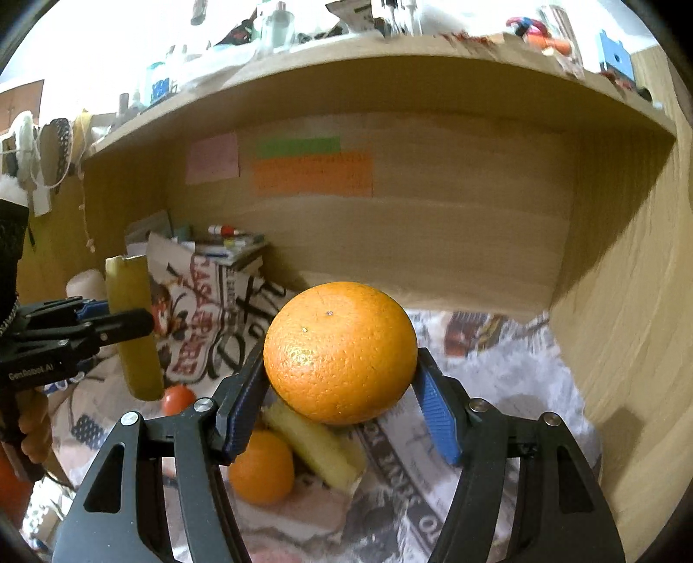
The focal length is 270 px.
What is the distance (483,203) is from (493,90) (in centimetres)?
19.3

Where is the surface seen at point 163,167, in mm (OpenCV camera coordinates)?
(-398, -271, 464)

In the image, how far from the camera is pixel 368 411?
0.085 metres

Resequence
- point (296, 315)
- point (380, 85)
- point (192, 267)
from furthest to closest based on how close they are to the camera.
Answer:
point (192, 267)
point (380, 85)
point (296, 315)

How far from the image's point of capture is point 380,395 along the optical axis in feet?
0.277

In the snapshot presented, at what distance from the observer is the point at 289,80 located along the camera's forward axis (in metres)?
0.165

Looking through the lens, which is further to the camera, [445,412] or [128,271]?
[128,271]

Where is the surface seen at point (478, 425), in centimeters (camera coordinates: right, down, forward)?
(4.2, 4.2, 6.5)

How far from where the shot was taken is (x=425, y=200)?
0.354 m

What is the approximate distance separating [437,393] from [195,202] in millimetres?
561

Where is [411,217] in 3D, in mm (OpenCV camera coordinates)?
(106, -102, 372)

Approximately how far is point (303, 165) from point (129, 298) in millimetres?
330

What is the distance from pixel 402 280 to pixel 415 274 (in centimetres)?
2.4

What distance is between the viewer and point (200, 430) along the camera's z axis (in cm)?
6.1

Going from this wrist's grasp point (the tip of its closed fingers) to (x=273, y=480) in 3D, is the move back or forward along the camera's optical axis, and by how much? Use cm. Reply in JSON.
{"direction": "forward", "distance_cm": 3.1}

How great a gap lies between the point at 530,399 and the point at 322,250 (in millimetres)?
391

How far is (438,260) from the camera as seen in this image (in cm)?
38.6

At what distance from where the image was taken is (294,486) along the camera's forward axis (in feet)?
0.629

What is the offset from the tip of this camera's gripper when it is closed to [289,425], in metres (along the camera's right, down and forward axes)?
(-0.043, 0.082, 0.077)

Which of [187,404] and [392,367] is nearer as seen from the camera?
[392,367]

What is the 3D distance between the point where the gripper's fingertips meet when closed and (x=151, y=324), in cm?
12.4

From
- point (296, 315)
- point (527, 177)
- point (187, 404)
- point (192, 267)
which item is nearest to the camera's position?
point (296, 315)

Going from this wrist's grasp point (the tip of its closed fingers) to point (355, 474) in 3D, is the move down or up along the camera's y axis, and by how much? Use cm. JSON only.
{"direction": "down", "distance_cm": 11.6}

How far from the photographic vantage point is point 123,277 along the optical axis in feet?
0.429

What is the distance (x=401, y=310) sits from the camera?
0.104m

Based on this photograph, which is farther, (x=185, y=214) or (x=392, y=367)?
(x=185, y=214)

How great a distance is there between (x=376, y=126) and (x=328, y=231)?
0.595ft
